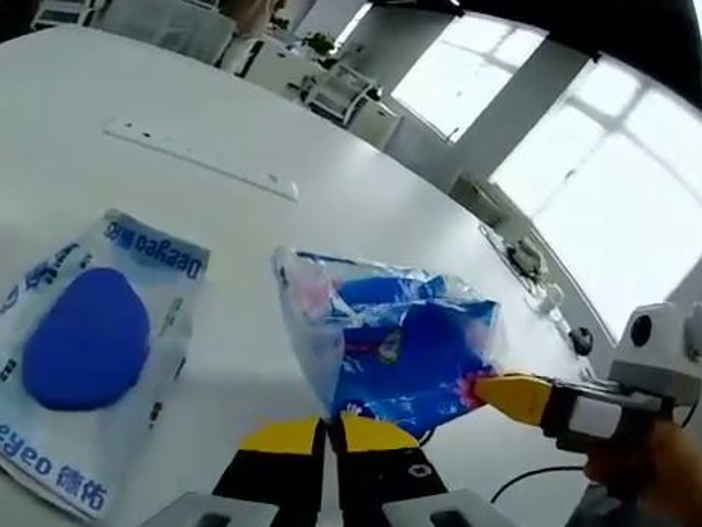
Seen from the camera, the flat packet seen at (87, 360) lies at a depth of 13.6 centimeters.
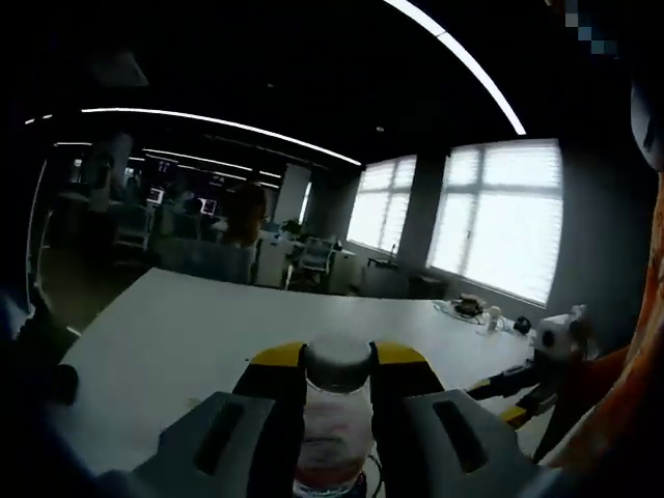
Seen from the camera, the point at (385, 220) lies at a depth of 387.7 centimeters.
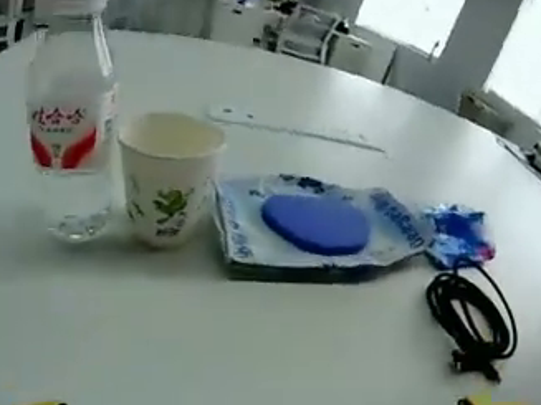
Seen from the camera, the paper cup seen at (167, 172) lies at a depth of 20.6 centimeters.
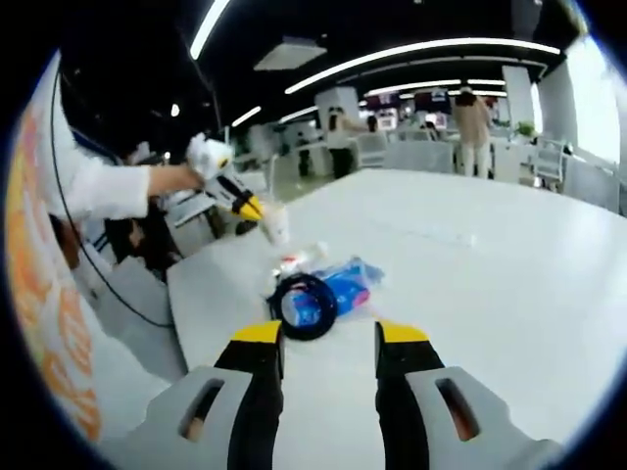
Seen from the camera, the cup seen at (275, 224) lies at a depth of 40.4 centimeters.
